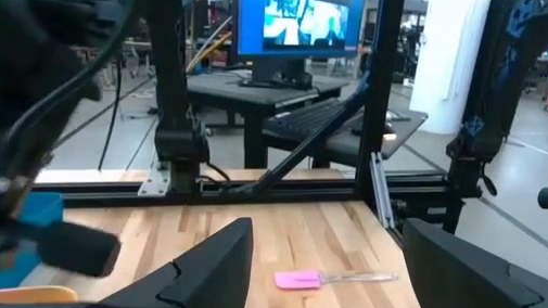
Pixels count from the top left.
[request] Quick one: depth of point (74, 10)? Roughly is fine. Reply in plain English.
[reply] The camera's distance to point (74, 10) comes out to 25 cm.
[request] Which has the larger depth value, point (437, 141) or point (380, 260)? Reply in plain English.
[reply] As for point (437, 141) and point (380, 260), the farther away is point (437, 141).
[request] Estimate, in the real 3D scene, the distance from point (209, 296) to point (389, 113). Roughly is fine. Reply in plain English.
[reply] The segment joining point (209, 296) and point (389, 113) has a length of 119 cm.
[request] How far does point (98, 0) sit from point (437, 141)? Roughly is fine. Reply in plain English.
[reply] The vector from point (437, 141) to point (98, 0) has a length of 397 cm.
[request] What's the camera's distance to point (209, 296)? Roughly is fine. Reply in plain English.
[reply] Relative to the camera, point (209, 296) sits at a depth of 7 cm.
[request] Work out how far point (98, 0) is from the camera's viewpoint. Roughly is fine. Reply in plain English.
[reply] The camera's distance to point (98, 0) comes out to 27 cm.
